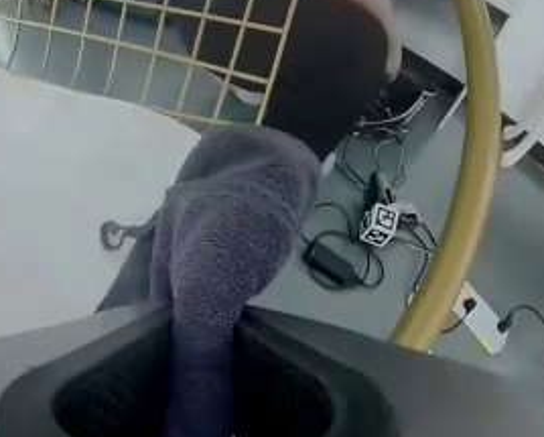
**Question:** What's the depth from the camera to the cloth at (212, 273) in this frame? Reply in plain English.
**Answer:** The z-distance from the camera to the cloth at (212, 273) is 3.3 in.

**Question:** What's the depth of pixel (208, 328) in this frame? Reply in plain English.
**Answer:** The z-distance from the camera to pixel (208, 328) is 3.2 in.

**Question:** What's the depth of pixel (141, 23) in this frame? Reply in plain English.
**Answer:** The z-distance from the camera to pixel (141, 23) is 47.8 in.

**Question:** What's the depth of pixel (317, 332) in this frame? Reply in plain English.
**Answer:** The z-distance from the camera to pixel (317, 332) is 3.5 in.

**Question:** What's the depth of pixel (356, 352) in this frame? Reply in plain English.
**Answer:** The z-distance from the camera to pixel (356, 352) is 3.4 in.

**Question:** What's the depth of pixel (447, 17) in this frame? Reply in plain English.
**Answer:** The z-distance from the camera to pixel (447, 17) is 60.0 in.

